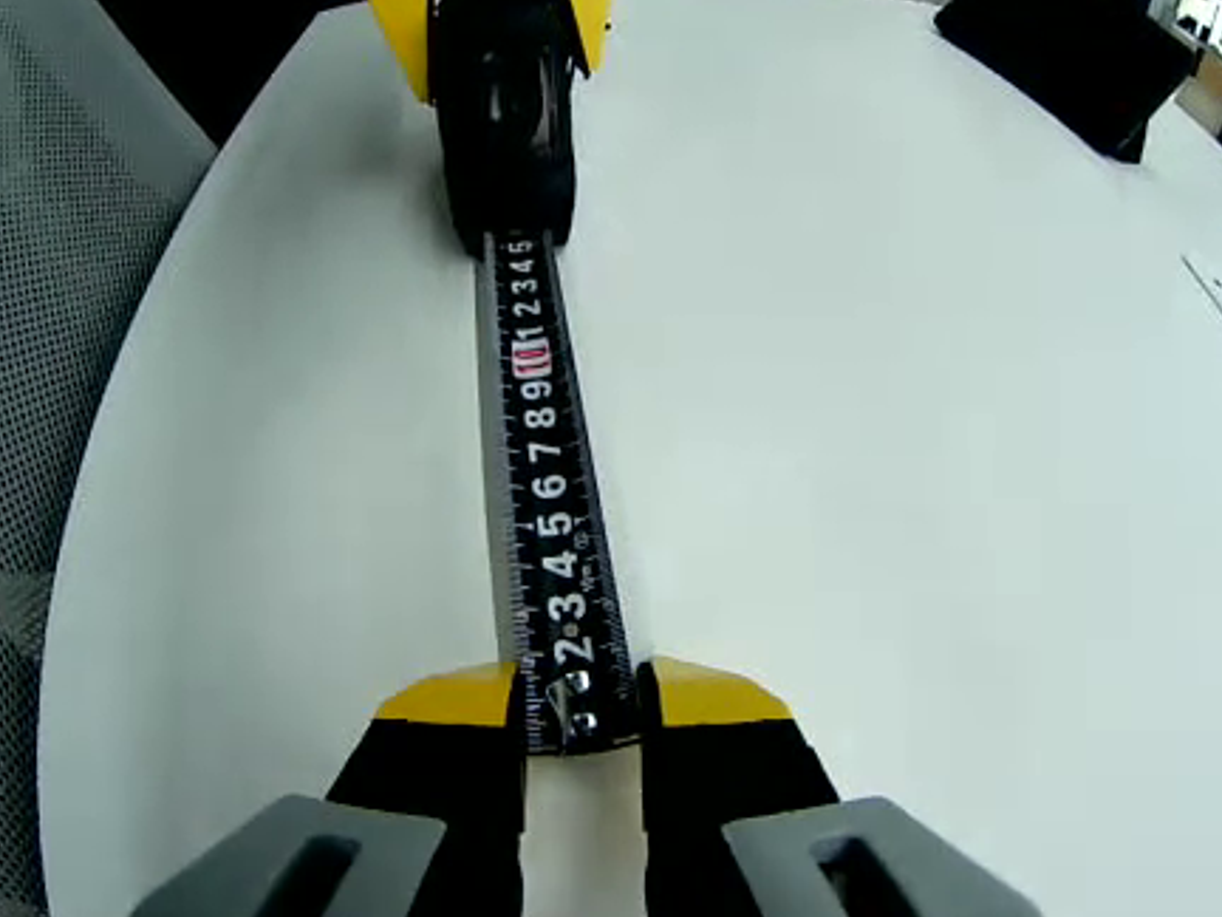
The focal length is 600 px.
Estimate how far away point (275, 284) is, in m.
0.21
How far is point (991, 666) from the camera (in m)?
0.11
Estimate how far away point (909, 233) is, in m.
0.22
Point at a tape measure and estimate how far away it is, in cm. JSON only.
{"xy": [578, 677], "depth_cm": 11.0}
